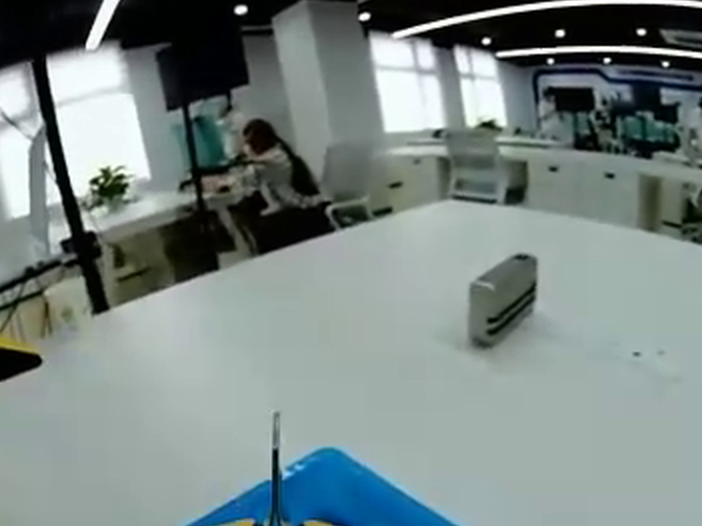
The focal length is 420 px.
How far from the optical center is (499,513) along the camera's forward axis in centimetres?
22.0

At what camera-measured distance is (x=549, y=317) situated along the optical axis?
46.3 cm

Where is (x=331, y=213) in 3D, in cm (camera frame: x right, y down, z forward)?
(-10.3, -26.9, 226.0)

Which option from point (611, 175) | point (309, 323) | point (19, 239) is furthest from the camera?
point (19, 239)

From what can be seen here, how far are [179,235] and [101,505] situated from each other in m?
2.661

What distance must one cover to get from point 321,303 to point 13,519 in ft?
1.472

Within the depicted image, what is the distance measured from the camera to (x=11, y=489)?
0.233m

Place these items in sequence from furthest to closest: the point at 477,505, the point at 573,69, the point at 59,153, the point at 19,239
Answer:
1. the point at 573,69
2. the point at 19,239
3. the point at 59,153
4. the point at 477,505

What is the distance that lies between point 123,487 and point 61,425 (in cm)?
14.0

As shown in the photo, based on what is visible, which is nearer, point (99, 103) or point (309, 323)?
point (309, 323)

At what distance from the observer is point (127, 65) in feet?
11.661

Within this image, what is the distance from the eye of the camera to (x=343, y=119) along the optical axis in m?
3.797

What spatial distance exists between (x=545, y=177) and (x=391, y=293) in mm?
2256

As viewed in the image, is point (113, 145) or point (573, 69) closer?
point (113, 145)

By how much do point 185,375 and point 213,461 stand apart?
152 millimetres

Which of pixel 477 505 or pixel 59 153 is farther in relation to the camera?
pixel 59 153

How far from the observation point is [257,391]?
376mm

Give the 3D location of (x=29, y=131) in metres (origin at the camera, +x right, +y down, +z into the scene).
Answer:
(-2.928, -1.389, 2.998)

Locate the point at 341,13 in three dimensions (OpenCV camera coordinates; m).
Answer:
(0.012, -2.444, 3.605)

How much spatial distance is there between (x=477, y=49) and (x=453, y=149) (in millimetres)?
4205

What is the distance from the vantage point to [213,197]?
83.91 inches

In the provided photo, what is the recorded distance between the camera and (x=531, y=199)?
2.540 meters

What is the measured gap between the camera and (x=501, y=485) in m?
0.243
